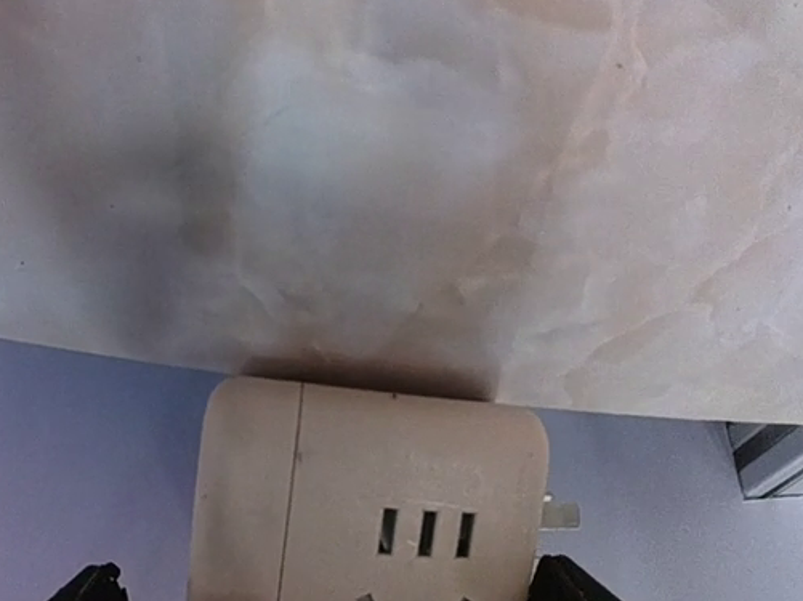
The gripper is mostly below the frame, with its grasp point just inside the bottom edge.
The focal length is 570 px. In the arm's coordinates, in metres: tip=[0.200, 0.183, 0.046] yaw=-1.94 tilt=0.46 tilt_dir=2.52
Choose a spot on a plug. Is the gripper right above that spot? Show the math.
Plug: at (364, 540)
Spot straight below the gripper: (343, 405)
Gap right in the image ≈ 0.006 m
Gap up in the image ≈ 0.021 m (as if seen from straight overhead; perspective puts the point's pixel below the landing spot)
Image right, in the arm's axes = (cos(yaw), sin(yaw)) = (cos(-1.94), sin(-1.94)) = (-0.361, -0.933)
Image up, in the arm's axes = (-sin(yaw), cos(yaw)) = (0.933, -0.361)
Move = gap right · image right + gap up · image up = 0.006 · (-0.361, -0.933) + 0.021 · (0.933, -0.361) = (0.017, -0.013) m
Target = tip + move = (0.200, 0.183) + (0.017, -0.013) = (0.217, 0.170) m
Length of the move = √(0.017² + (-0.013)²) = 0.021 m
Lined up (within 0.02 m)? 0.021 ≥ 0.02, so no
